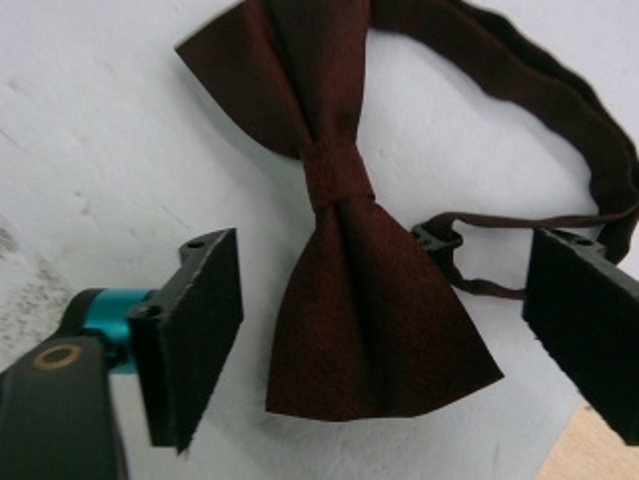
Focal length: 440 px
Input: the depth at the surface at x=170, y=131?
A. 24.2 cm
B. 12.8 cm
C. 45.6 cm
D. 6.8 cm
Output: B
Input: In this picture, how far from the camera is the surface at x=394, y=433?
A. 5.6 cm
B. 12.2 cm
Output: B
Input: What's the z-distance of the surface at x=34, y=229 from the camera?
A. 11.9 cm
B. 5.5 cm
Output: A
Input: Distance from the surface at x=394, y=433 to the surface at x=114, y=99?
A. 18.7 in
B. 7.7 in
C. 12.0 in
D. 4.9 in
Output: D
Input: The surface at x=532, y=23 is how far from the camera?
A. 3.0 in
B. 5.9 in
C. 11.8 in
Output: B
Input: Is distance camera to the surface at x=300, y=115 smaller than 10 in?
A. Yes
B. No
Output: A
